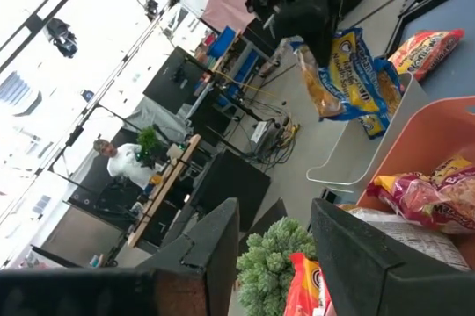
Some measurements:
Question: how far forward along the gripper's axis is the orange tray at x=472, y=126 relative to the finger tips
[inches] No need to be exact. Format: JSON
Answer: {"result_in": 9}

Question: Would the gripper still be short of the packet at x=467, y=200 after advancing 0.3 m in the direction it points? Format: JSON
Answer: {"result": false}

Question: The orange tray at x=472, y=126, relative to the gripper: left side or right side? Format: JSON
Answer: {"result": "right"}

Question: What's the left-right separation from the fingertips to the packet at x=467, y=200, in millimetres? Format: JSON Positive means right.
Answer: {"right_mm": 188}

